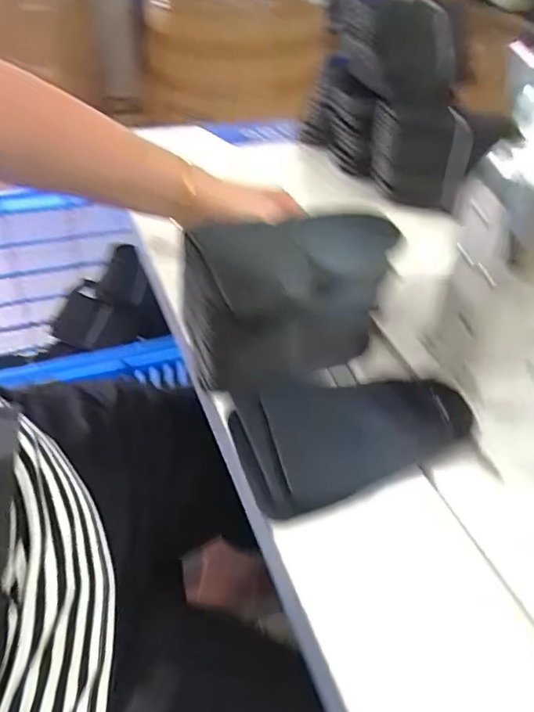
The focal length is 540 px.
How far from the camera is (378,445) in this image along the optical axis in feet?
1.208

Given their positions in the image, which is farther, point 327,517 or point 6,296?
point 6,296

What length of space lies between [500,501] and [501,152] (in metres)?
0.229

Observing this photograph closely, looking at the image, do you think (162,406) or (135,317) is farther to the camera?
(135,317)

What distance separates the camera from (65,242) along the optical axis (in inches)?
38.31

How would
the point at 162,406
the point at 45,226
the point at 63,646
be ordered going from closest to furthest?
the point at 63,646, the point at 162,406, the point at 45,226

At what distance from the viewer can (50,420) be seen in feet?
1.490

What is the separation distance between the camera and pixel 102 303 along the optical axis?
3.334 ft

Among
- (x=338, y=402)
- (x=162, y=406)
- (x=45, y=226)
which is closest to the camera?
(x=338, y=402)

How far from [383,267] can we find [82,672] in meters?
0.326

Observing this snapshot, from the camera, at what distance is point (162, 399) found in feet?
1.738

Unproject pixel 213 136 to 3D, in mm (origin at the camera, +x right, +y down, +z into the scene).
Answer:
(-75, -309, 753)

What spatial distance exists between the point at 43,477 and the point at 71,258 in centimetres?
71.0

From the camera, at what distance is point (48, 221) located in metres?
0.941

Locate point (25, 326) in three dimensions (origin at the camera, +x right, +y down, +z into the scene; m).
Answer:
(-0.474, -0.058, 1.051)

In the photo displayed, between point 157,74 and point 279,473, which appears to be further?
point 157,74

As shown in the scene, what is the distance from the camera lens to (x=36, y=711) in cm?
30.3

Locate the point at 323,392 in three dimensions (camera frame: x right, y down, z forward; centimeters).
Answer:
(4.2, 2.7, 39.6)

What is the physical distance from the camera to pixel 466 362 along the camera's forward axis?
381 millimetres

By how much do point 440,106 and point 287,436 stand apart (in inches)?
20.54

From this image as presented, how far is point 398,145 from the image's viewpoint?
0.604 metres

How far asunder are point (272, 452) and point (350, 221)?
0.621ft

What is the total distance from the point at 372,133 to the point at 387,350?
0.345m
